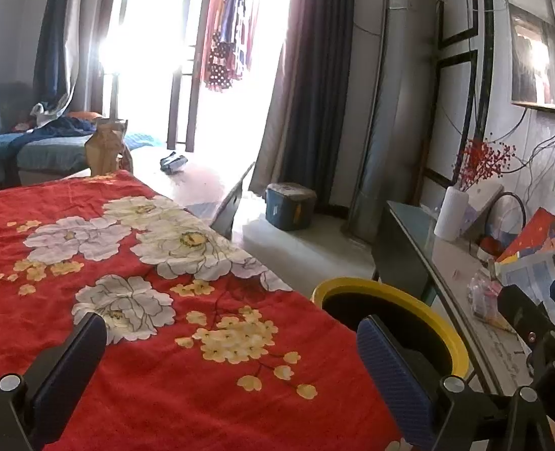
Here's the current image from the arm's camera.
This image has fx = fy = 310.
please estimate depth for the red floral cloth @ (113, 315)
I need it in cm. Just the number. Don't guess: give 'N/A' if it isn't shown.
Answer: 27
